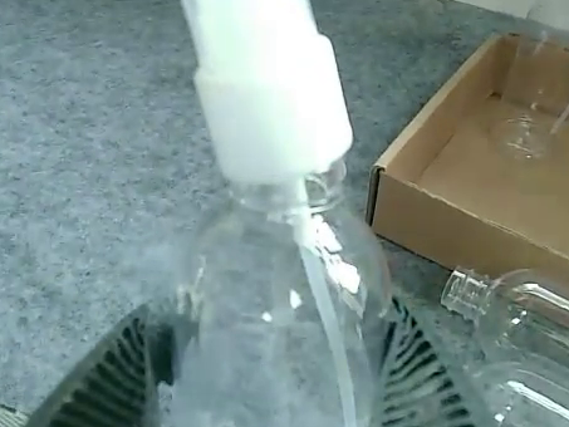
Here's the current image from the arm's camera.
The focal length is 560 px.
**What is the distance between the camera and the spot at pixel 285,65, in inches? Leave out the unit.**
3.5

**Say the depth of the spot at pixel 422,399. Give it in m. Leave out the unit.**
0.094

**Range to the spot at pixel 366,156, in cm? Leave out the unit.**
32.0

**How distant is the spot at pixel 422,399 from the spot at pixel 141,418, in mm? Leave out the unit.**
46

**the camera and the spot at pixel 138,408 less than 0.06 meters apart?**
No

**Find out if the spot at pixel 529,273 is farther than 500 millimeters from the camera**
No

